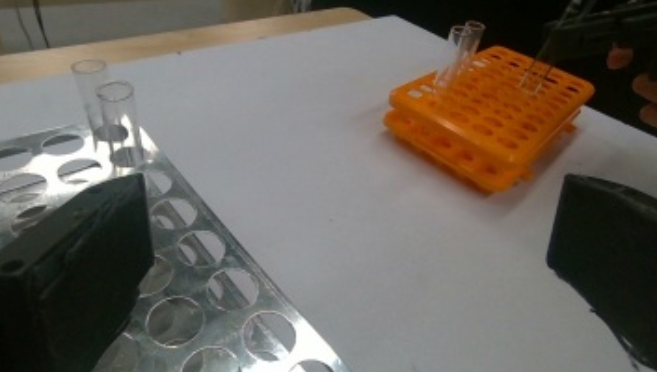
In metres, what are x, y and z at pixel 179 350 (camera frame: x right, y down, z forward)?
(-0.048, 0.053, 0.128)

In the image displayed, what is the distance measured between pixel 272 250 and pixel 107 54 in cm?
34.8

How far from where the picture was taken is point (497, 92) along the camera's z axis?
40.5 centimetres

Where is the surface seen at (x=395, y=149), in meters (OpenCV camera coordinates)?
(0.061, -0.034, 0.377)

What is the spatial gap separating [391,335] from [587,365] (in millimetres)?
117

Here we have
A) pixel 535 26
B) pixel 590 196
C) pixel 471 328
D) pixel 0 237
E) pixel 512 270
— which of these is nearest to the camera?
pixel 590 196

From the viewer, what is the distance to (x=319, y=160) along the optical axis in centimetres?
34.1

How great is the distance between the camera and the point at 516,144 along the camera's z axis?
331mm

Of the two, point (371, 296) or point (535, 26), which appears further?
point (535, 26)

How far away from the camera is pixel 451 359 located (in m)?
0.23

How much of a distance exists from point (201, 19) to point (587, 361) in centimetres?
234.6

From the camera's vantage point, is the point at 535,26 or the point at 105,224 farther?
the point at 535,26

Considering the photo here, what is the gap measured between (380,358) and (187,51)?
16.83 inches

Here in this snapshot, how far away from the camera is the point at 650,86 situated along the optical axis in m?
0.32

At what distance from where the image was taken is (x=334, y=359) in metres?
0.14

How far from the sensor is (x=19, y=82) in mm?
341

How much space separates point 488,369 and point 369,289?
0.253 feet

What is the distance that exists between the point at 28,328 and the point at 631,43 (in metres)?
0.37

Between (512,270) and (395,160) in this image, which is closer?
(512,270)

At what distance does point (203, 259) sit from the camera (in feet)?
0.52

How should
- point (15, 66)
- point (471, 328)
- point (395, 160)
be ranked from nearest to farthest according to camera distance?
point (471, 328), point (395, 160), point (15, 66)

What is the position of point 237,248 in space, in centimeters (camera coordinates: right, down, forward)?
(-3.8, 2.6, 16.5)

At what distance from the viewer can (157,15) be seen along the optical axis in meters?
2.06
